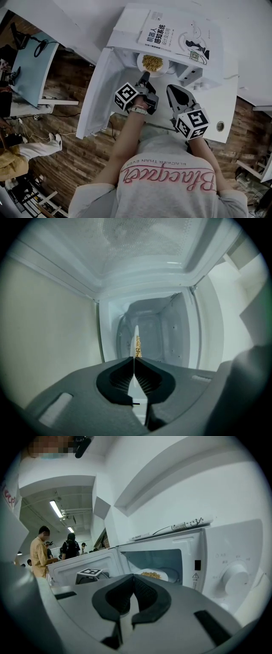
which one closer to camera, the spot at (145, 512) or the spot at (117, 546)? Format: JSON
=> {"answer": "spot at (117, 546)"}
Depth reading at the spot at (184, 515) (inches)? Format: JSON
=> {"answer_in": 13.4}
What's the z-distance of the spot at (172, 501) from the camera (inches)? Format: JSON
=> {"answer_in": 14.7}
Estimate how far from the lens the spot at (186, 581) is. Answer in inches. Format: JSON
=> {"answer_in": 4.6}
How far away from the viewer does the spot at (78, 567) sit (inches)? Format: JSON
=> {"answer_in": 8.6}
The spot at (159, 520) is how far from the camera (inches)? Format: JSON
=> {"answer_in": 19.5}
